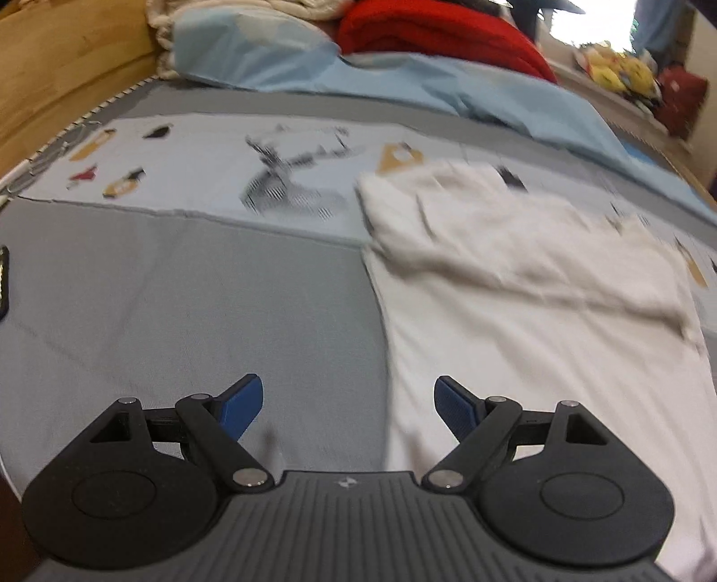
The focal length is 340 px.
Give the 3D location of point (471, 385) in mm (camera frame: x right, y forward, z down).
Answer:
(92, 236, 64)

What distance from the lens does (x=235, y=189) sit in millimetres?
377

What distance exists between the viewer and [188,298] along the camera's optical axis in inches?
10.71

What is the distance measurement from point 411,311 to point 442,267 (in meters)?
0.055

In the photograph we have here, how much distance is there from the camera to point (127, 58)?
24.55 inches

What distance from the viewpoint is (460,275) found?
0.968ft

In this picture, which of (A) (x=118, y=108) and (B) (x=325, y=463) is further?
(A) (x=118, y=108)

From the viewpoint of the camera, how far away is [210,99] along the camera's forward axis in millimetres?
610

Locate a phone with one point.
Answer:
(3, 282)

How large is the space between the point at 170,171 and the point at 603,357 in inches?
22.93

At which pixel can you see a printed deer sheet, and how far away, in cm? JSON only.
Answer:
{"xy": [269, 179], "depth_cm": 39.3}

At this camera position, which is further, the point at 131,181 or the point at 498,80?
the point at 498,80

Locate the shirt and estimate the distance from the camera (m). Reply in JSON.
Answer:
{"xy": [529, 314], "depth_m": 0.280}

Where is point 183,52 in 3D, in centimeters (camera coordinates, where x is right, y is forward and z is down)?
(-41.9, 58.3, -62.6)

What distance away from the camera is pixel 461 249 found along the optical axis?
29.6cm

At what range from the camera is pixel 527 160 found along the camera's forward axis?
517 millimetres

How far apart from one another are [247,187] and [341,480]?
386 millimetres

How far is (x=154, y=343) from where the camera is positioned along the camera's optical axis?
241 millimetres

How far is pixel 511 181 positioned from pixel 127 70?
107.6 cm

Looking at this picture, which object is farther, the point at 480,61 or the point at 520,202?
the point at 480,61
